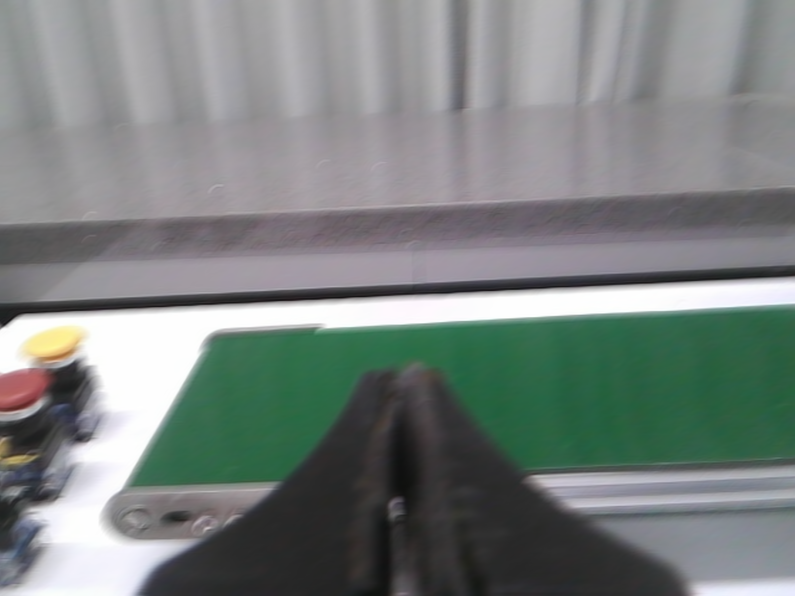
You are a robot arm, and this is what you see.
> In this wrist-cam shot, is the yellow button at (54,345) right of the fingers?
no
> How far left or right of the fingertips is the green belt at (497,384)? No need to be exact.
6 cm right
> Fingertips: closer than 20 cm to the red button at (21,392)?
no
